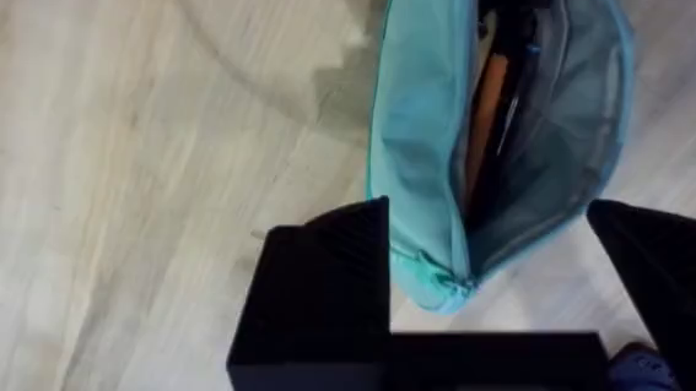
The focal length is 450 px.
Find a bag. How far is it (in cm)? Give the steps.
Location: (448, 256)
Opposite edges: (372, 114), (618, 148)
Size in the image = sqrt((618 - 372)^2 + (148 - 114)^2) = 248 px
Actual size ≈ 12.4 cm
Distance from the camera = focal length * actual size / size in the image = 450 * 12.4 / 248 = 22.5 cm
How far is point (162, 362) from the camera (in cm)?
40.6
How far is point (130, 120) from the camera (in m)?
0.297
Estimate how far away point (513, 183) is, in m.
0.266
